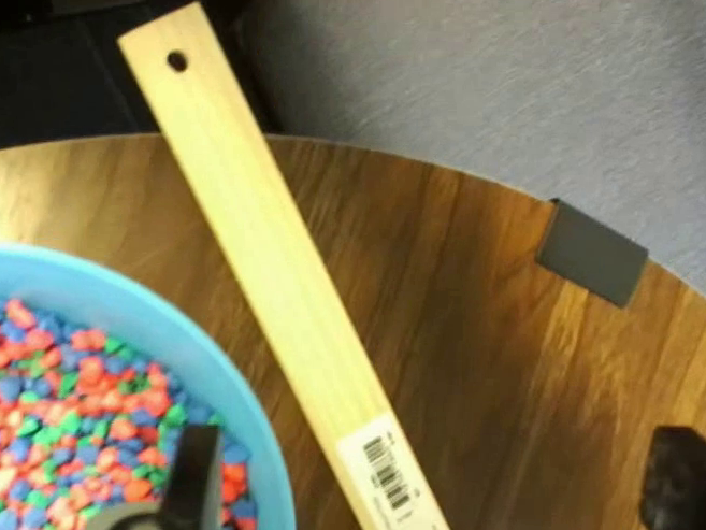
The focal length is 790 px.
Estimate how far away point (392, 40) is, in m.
0.985
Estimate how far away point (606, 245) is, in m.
0.330
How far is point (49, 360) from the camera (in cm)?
24.0
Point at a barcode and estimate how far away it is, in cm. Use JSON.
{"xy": [388, 477], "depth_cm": 30.4}
